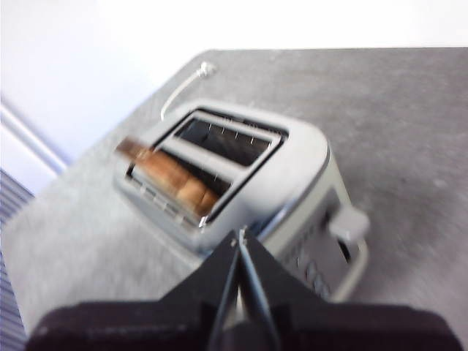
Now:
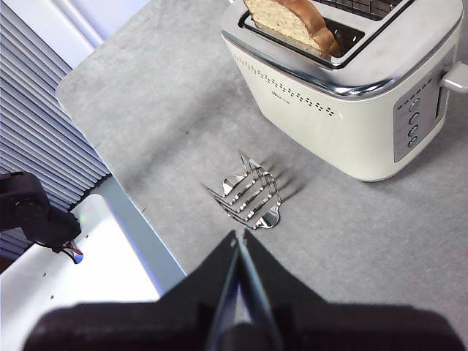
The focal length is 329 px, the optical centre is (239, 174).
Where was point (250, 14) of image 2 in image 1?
[134, 165]
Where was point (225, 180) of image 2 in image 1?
hidden
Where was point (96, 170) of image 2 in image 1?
hidden
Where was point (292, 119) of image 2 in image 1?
hidden
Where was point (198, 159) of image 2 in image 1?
hidden
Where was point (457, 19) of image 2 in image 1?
[322, 163]
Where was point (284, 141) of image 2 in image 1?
hidden
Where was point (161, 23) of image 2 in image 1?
[109, 158]
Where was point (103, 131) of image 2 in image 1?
[31, 280]
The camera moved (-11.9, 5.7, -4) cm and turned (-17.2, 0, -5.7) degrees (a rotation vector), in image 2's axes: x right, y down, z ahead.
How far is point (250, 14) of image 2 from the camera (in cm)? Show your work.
Match in image 1: (134, 165)
Lens distortion: small
Without the rotation = (134, 165) rotated by (17.2, 0, 5.7) degrees = (134, 51)
Shift in x = 134 - 250 = -116 px
Pixels from centre = 134 - 239 = -105 px
Depth = (focal length · move right - pixels from centre · move ahead) / shift = (329 · (-11.9) - (-105) · (-4)) / (-116) = (-3915.1 - 420) / (-116) = -4335.1 / (-116) = 37.4 cm
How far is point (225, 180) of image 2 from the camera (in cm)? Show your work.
Match in image 1: hidden, so can't triangulate
Depth by eye ≈ 51.3 cm
